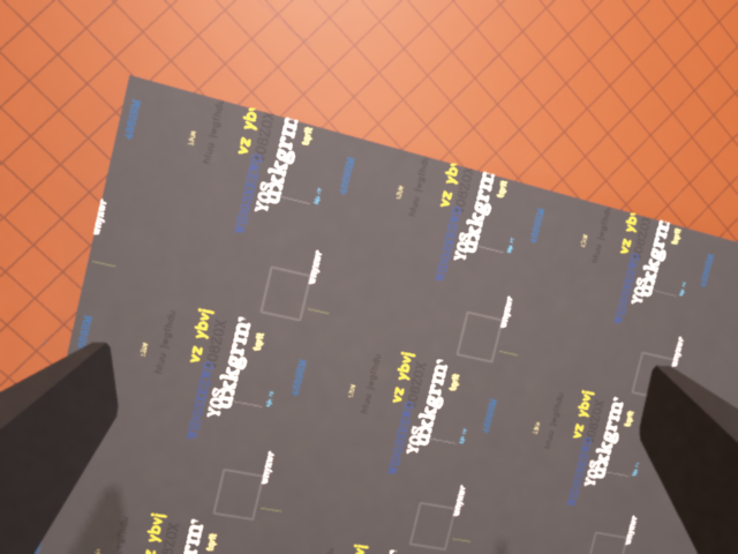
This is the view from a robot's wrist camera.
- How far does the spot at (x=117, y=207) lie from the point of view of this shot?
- 16.7 cm.
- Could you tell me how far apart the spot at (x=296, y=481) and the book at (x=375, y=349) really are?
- 4.5 cm.
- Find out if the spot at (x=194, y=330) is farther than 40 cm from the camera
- No.
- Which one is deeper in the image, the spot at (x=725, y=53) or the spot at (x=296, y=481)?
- The spot at (x=725, y=53).
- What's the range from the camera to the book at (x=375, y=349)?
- 18.2 cm.
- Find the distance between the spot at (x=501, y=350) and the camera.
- 18.8 cm.
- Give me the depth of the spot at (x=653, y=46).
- 20.6 cm.
